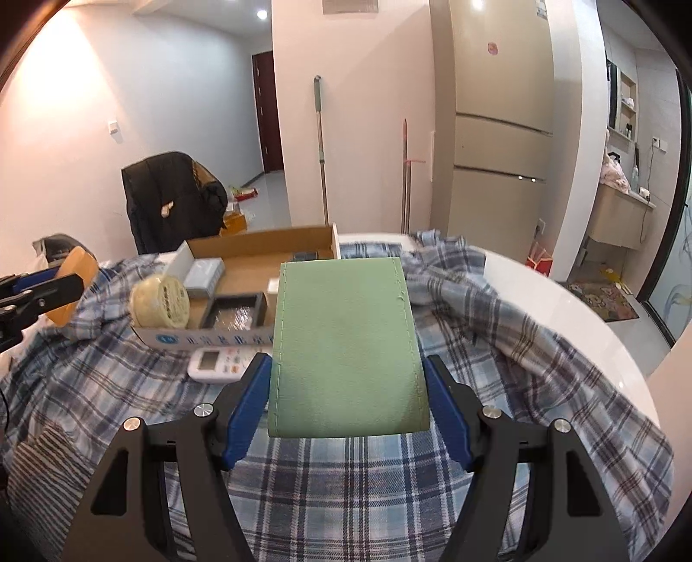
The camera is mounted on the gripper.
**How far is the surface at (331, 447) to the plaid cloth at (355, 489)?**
About 0.038 metres apart.

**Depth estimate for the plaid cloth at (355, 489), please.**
Its depth is about 0.147 metres.

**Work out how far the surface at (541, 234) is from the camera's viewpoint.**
That's 1.335 metres.

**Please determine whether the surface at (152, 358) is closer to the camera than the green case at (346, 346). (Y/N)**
N

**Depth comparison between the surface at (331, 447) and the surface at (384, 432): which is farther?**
The surface at (331, 447) sits farther back.

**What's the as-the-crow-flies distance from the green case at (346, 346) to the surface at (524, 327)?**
approx 0.179 metres

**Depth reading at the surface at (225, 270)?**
About 0.359 metres from the camera.

